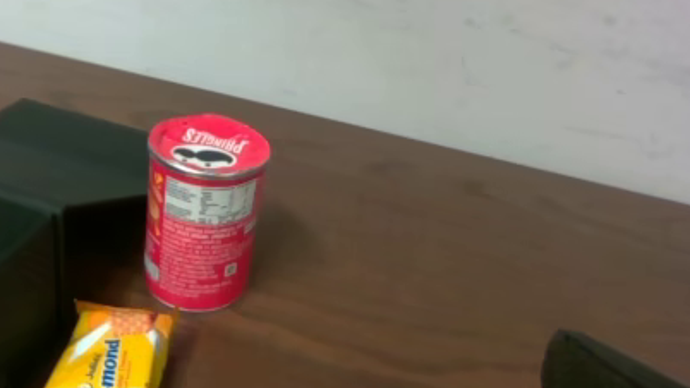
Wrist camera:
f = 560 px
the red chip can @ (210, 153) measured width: 6.1 cm.
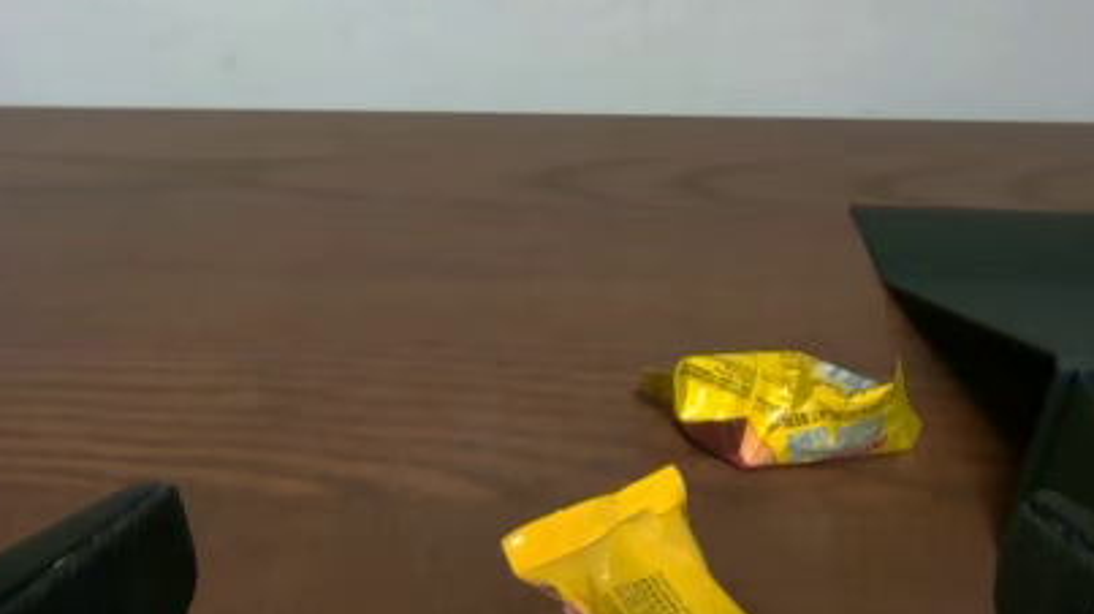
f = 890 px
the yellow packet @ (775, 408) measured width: 4.3 cm.
